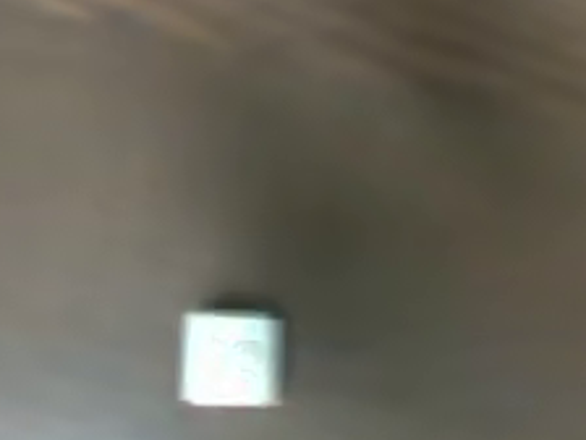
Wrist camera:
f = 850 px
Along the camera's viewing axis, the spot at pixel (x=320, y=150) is 345 millimeters out.
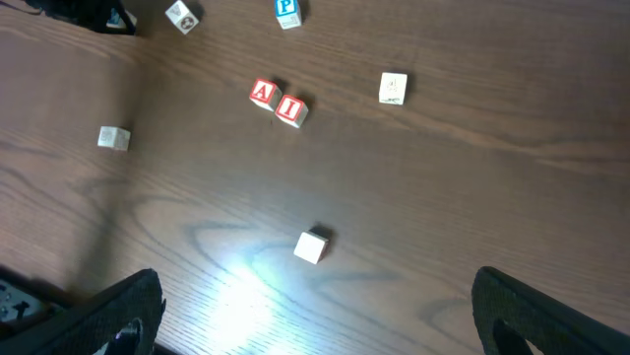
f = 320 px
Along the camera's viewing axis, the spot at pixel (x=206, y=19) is 498 millimeters out.
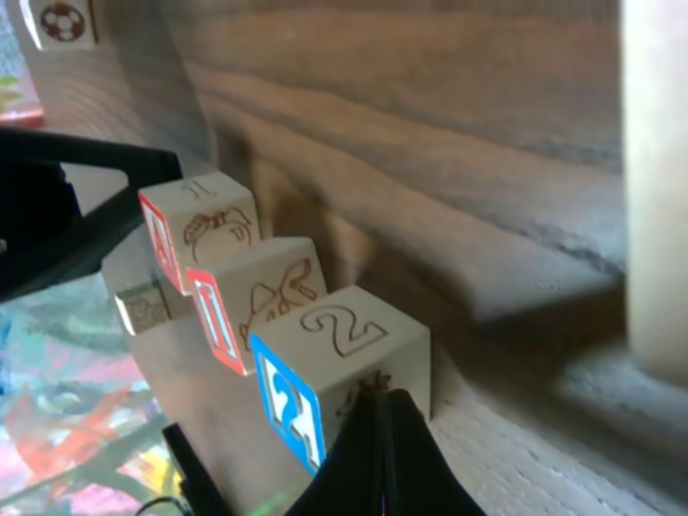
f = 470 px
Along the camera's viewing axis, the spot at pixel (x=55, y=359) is 1096 millimeters out.
